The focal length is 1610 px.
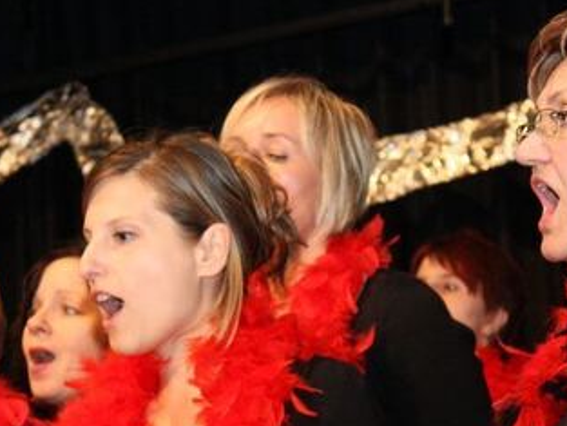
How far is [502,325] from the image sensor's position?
12.4ft

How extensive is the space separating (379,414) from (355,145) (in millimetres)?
813

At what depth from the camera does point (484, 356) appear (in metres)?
3.70

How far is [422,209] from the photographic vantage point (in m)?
4.15

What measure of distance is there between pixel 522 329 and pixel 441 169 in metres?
0.46

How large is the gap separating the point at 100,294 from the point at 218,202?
21 centimetres

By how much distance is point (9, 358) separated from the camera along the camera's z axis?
383cm

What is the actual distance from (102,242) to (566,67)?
721mm

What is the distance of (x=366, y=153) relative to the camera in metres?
2.88

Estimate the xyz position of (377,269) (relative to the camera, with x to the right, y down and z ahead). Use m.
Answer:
(0.16, 0.09, 2.70)

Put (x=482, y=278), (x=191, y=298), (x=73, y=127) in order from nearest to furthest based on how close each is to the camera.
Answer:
1. (x=191, y=298)
2. (x=482, y=278)
3. (x=73, y=127)

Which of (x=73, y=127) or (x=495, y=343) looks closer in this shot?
(x=495, y=343)

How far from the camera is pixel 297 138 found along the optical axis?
2.79m

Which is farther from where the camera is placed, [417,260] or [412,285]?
[417,260]

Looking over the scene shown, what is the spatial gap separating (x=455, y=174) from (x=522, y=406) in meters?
2.04

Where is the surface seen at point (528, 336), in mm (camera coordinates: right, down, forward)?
(582, 293, 3829)

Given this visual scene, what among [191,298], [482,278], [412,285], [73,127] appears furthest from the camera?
[73,127]

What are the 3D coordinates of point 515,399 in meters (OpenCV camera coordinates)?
(0.29, 0.23, 2.00)

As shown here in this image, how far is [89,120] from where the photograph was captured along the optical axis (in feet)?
14.9

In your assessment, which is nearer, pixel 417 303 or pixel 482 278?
pixel 417 303

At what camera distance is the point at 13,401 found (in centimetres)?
270

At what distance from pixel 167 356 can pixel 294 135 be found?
2.07 feet

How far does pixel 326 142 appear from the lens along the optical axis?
2805mm
